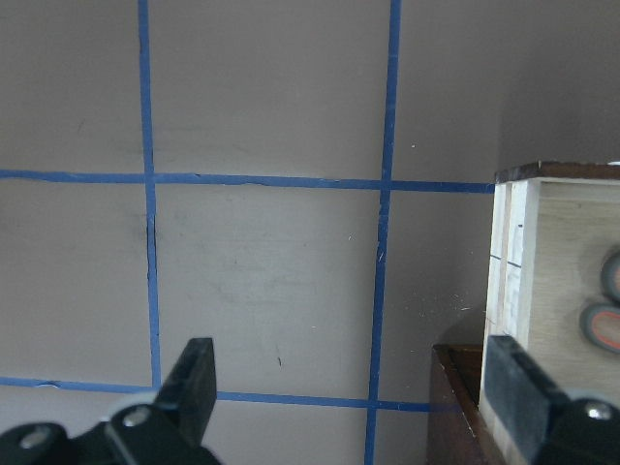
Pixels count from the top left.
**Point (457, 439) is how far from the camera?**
Somewhere near 371 millimeters.

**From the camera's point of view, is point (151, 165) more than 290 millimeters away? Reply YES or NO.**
YES

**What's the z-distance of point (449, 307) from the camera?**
That's 468 millimeters.

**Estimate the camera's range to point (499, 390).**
It's 132 millimeters away.

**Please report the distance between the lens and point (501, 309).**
I'd say 321 millimeters.

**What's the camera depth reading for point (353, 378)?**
488 millimeters from the camera.

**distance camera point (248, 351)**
About 490 millimeters from the camera.

